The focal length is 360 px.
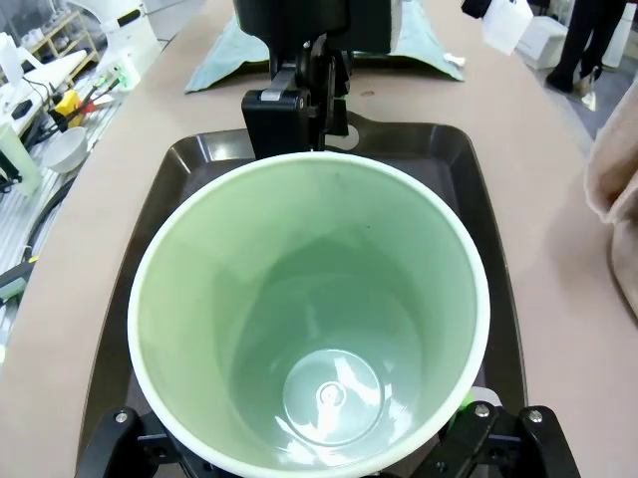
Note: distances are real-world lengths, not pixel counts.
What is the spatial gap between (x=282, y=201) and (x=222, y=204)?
2.2 cm

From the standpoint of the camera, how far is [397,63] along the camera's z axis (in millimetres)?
413

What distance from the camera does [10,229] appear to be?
0.549m

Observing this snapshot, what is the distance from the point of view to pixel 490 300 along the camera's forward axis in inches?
8.90

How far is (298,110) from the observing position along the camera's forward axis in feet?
0.529

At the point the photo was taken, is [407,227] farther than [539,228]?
No

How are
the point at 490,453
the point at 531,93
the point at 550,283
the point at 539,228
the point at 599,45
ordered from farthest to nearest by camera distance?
the point at 599,45 → the point at 531,93 → the point at 539,228 → the point at 550,283 → the point at 490,453

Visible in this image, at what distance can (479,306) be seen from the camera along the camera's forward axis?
3.47 inches

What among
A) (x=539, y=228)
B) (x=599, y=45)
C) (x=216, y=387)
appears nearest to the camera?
(x=216, y=387)

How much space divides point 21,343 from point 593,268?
524 mm

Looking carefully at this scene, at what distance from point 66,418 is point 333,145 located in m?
0.335

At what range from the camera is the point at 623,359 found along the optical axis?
7.75 inches

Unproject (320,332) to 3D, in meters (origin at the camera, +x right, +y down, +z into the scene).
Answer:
(-0.001, 0.043, 0.181)

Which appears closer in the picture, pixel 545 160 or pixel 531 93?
pixel 545 160

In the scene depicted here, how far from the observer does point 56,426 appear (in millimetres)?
212

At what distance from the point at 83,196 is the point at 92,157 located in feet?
0.236

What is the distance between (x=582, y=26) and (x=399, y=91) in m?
2.006

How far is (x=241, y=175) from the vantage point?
0.118 meters

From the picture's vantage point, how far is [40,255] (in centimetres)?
31.2

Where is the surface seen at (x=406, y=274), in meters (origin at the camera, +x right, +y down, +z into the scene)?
(0.033, 0.011, 0.139)

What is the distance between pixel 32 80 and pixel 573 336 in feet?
4.694

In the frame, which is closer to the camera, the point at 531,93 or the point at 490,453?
the point at 490,453

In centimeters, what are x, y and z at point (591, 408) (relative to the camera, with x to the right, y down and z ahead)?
(18.7, 11.3, 18.4)
